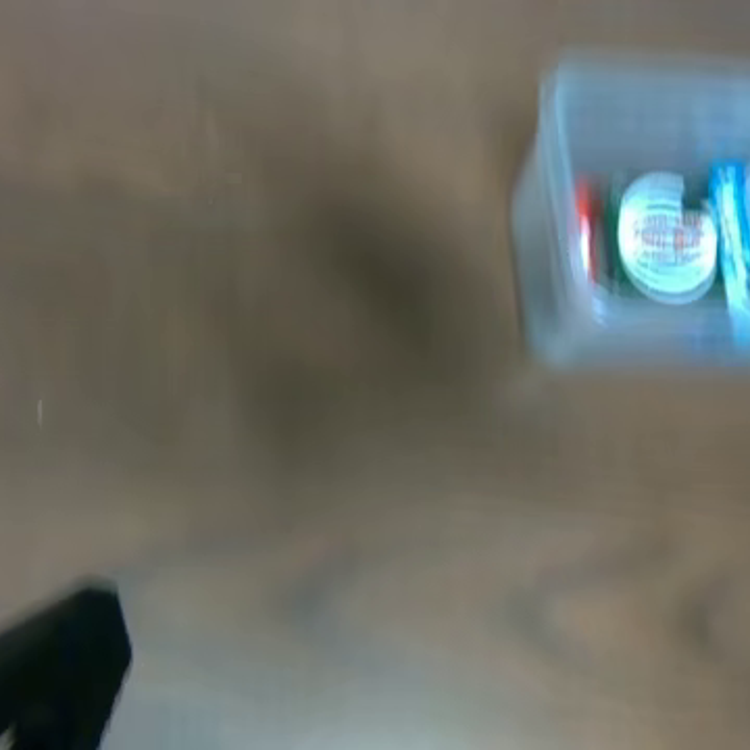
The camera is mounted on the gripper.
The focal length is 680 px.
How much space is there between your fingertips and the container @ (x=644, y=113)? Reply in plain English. Around 13.1 in to the container @ (x=644, y=113).
